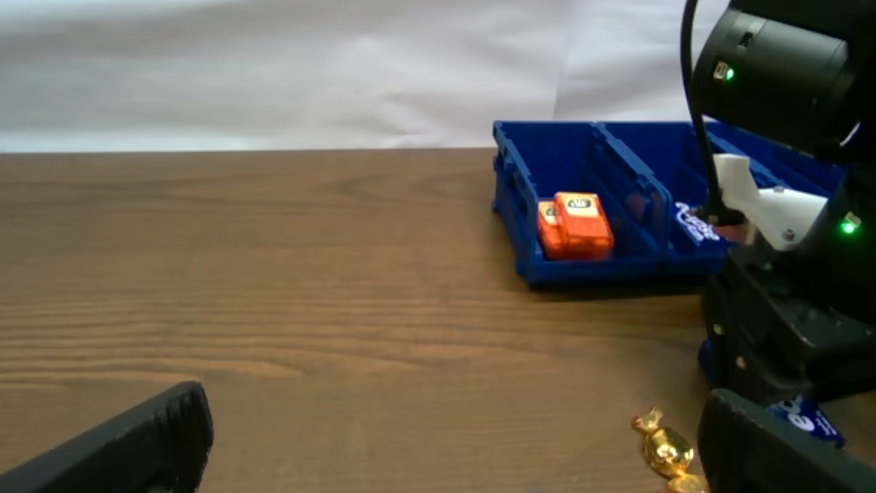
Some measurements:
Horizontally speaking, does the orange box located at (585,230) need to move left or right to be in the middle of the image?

left

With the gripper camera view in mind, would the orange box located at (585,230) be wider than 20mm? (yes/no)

yes

